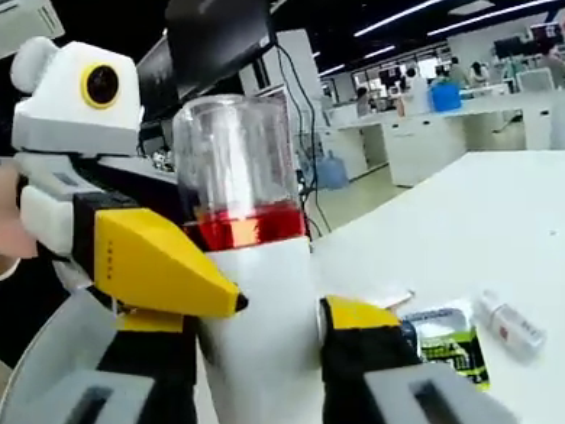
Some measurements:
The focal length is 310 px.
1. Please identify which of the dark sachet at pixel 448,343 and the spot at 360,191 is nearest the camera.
The dark sachet at pixel 448,343.
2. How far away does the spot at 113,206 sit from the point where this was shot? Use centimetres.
Approx. 8.9 cm.
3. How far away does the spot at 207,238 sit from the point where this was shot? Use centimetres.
Approx. 8.7 cm.
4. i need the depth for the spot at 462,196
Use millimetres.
Approx. 684 mm.
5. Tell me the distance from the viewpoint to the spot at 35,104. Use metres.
Approx. 0.108 m.
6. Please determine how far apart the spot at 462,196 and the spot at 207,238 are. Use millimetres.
Approx. 770 mm.
